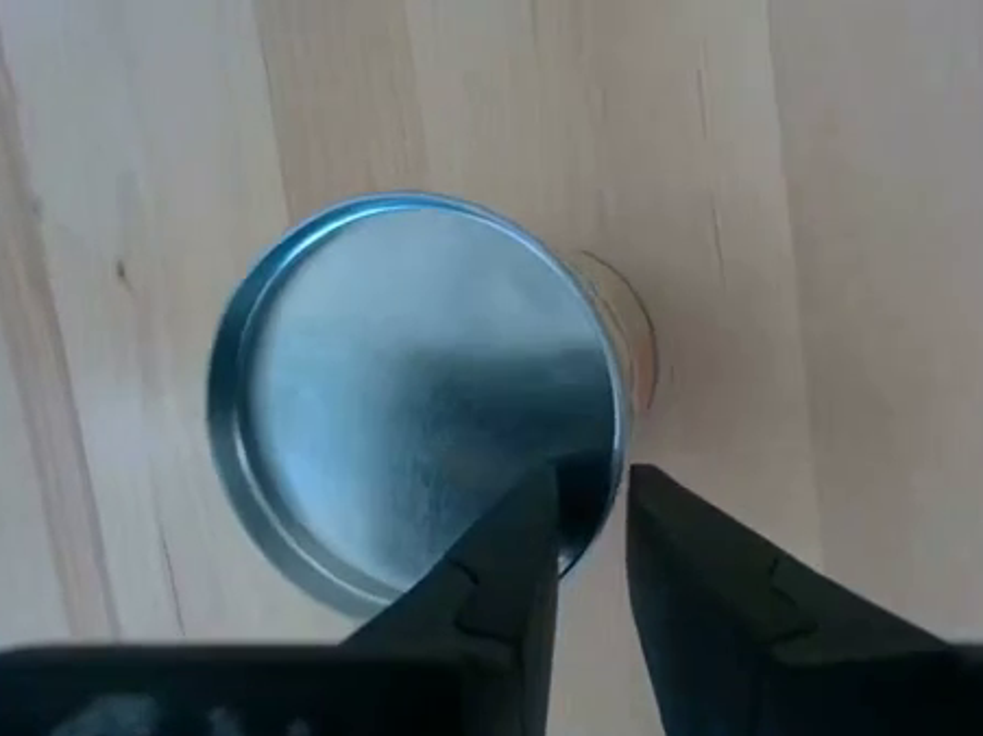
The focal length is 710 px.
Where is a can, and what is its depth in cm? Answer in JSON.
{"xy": [434, 351], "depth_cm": 11.7}
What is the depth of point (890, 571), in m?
0.18
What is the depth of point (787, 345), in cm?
17.5
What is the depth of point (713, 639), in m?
0.07
